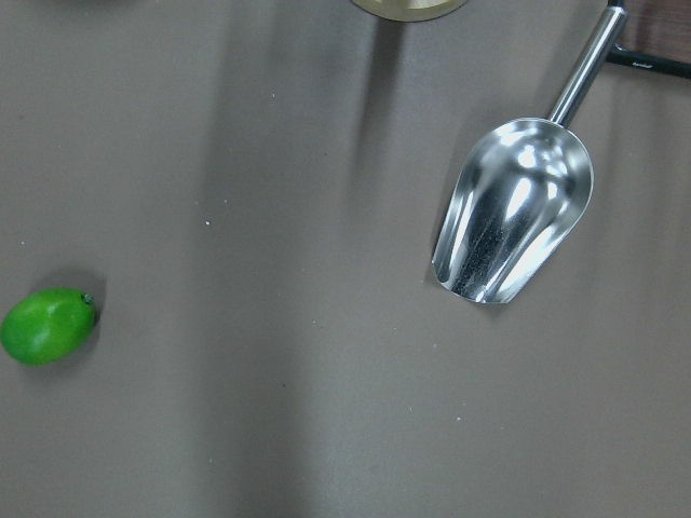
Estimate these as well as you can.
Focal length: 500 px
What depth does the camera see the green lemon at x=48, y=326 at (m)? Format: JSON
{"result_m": 0.370}
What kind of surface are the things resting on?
A plain grey-brown surface.
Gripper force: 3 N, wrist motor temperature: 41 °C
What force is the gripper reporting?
The gripper is reporting a force of 3 N.
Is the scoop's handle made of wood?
No, it's shiny metal.
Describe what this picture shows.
A shiny metal scoop and a green lime-like fruit lie apart on a plain grey-brown surface, with parts of other objects showing at the top edge.
